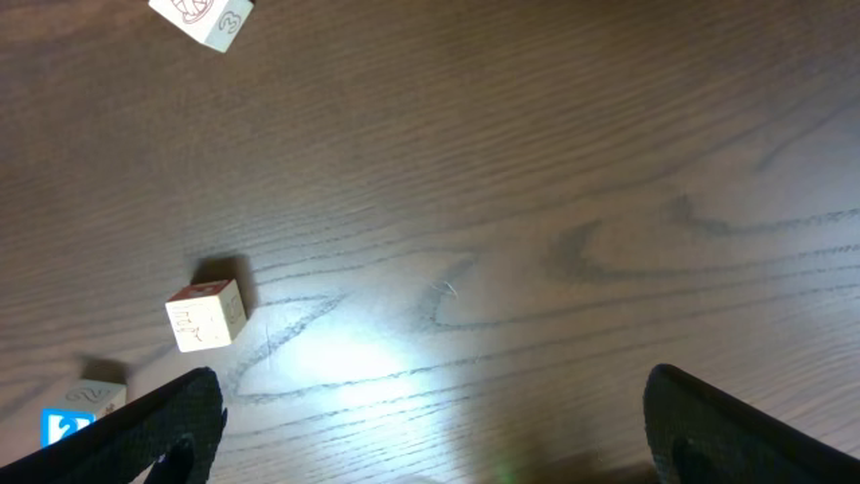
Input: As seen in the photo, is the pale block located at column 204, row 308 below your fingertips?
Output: no
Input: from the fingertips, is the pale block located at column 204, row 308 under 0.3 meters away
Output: yes
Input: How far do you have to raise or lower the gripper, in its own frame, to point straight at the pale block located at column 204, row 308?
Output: 0.061 meters down
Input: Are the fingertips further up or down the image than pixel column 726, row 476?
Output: up
